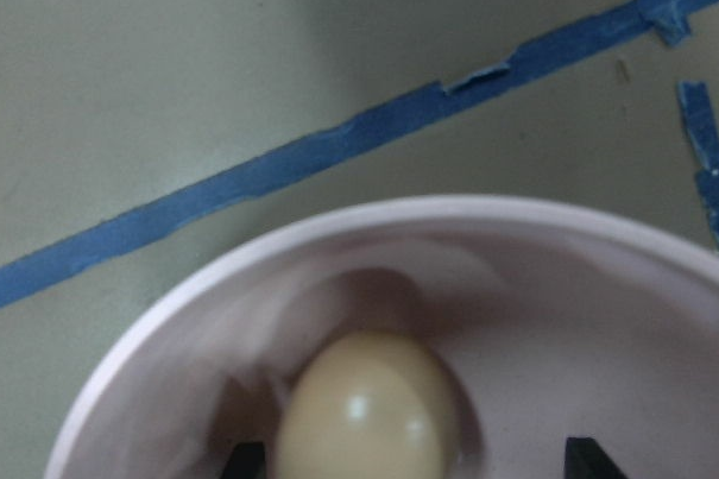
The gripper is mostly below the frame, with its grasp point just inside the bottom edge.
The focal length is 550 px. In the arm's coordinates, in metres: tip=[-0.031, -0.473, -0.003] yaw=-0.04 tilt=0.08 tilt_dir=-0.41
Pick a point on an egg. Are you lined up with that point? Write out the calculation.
Egg: at (361, 441)
Where the gripper would land: (413, 461)
Error right in the picture ≈ -0.016 m
Error up in the picture ≈ 0.013 m
Picture right, in the arm's axes = (cos(yaw), sin(yaw)) = (cos(-0.04), sin(-0.04)) = (0.999, -0.040)
Picture up, in the arm's axes = (-sin(yaw), cos(yaw)) = (0.040, 0.999)
Move = error right × picture right + error up × picture up = -0.016 × (0.999, -0.040) + 0.013 × (0.040, 0.999) = (-0.015, 0.014) m
New position = tip + move = (-0.031, -0.473) + (-0.015, 0.014) = (-0.046, -0.459) m
Length of the move = √((-0.015)² + 0.014²) = 0.021 m
Lined up (within 0.02 m)? 0.021 ≥ 0.02, so no
